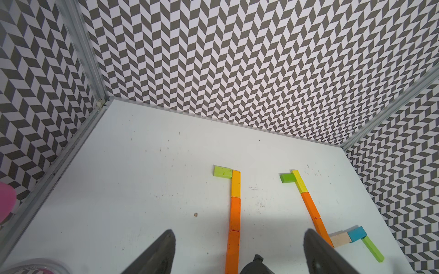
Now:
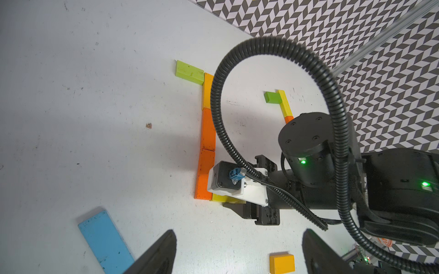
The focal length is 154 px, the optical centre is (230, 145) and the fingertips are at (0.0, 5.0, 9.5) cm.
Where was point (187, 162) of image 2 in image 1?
[219, 242]
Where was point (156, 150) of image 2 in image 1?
[199, 232]
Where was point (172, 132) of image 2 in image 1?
[210, 218]
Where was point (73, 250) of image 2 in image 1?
out of view
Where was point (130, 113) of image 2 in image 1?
[186, 207]
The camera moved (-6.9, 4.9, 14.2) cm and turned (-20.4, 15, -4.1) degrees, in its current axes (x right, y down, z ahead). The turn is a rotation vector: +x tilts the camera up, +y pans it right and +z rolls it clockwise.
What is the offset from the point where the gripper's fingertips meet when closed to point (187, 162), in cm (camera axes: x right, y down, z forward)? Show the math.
Match in image 1: (219, 242)
Lens distortion: small, but non-square pixels can throw off triangulation
Estimated depth ~ 29.3 cm
Right of the camera = (x - centre x) * depth / focal length = (187 - 230) * 29.3 / 154 = -8.2 cm
Down from the camera = (y - centre y) * depth / focal length = (162 - 145) * 29.3 / 154 = 3.2 cm
From the fingertips = (right, down, depth) - fingertips = (-8.2, 3.2, 29.3) - (0.0, 5.0, 9.5) = (-8.2, -1.8, 19.8) cm
Between the fingers? no
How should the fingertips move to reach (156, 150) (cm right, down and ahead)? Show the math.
Match in image 1: (199, 232)
Lens distortion: small, but non-square pixels can throw off triangulation
Estimated depth ~ 27.0 cm
Right of the camera ~ -13.2 cm
Down from the camera ~ 0.8 cm
From the fingertips = (right, down, depth) - fingertips = (-13.2, 0.8, 27.0) - (0.0, 5.0, 9.5) = (-13.2, -4.2, 17.5) cm
Between the fingers? no
